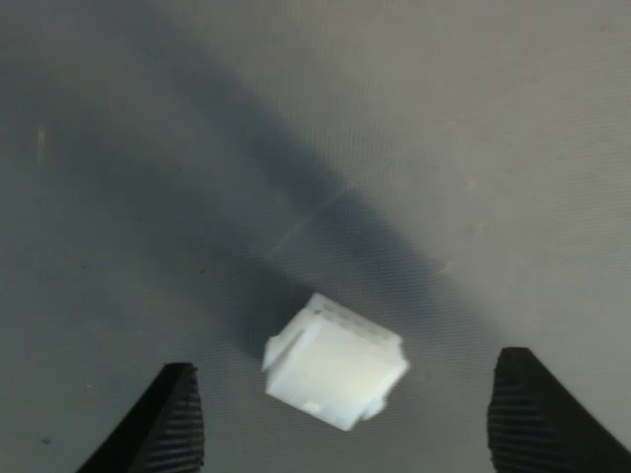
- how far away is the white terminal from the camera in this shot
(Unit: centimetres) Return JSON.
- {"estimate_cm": 13.4}
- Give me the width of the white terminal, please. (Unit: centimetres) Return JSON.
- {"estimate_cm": 2.9}
